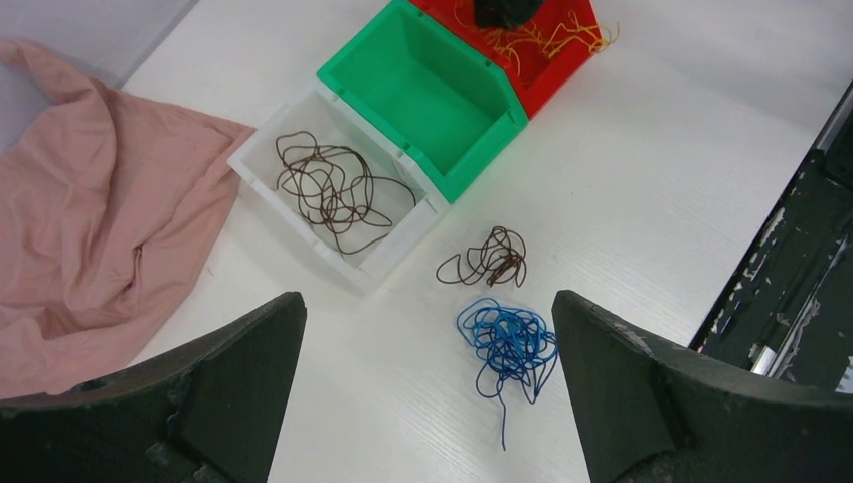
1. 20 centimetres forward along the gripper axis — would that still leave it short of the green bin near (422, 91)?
yes
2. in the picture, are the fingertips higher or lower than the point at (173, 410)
higher
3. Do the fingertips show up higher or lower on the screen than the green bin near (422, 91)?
lower
